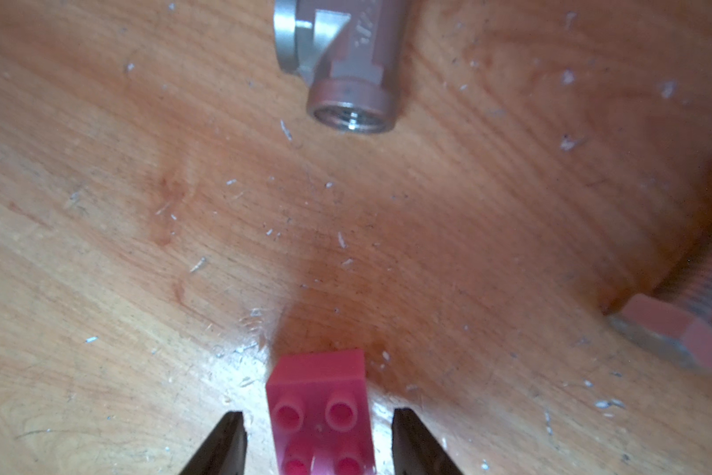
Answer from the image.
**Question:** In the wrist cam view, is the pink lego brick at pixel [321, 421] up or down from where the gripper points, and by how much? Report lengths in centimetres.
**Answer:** You need 0.8 cm up.

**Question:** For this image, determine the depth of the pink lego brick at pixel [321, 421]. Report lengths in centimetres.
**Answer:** I'd say 8.8 cm.

